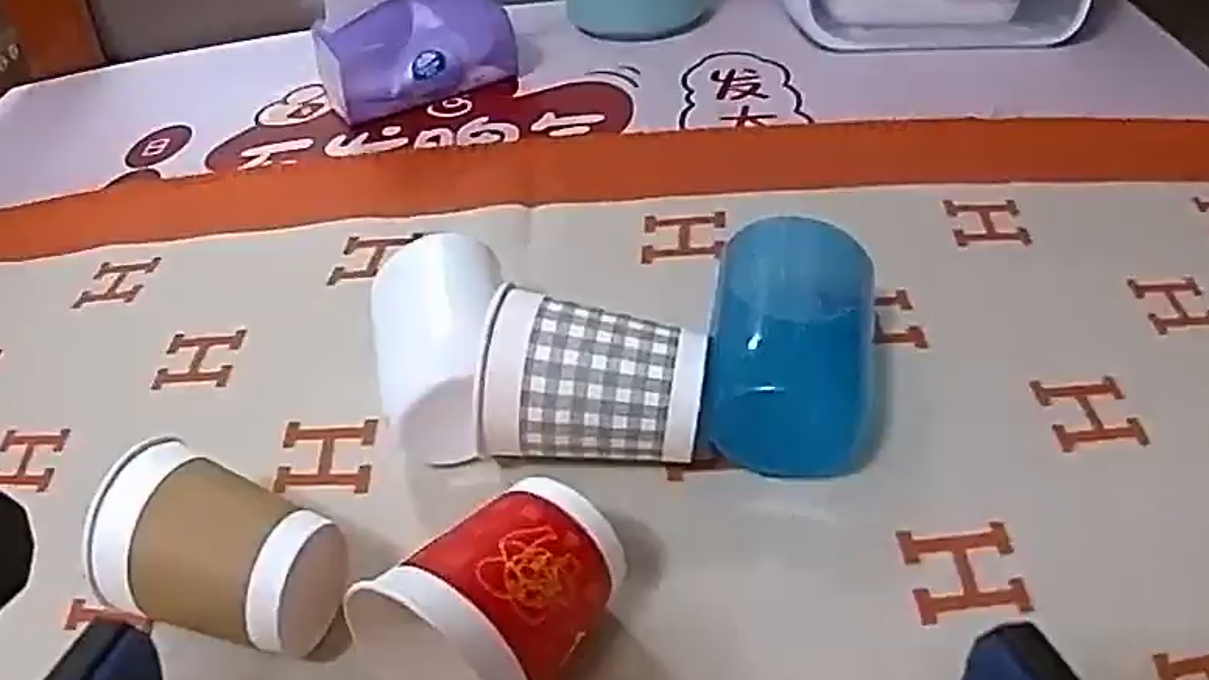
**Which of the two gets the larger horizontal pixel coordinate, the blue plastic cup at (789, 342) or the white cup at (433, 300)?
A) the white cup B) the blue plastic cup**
B

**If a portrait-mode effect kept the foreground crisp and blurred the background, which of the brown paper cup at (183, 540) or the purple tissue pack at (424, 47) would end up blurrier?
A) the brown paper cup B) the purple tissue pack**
B

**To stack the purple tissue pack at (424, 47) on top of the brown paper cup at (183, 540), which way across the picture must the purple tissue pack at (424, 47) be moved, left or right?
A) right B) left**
B

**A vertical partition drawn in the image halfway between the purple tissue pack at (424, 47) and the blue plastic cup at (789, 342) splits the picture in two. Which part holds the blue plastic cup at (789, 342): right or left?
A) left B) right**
B

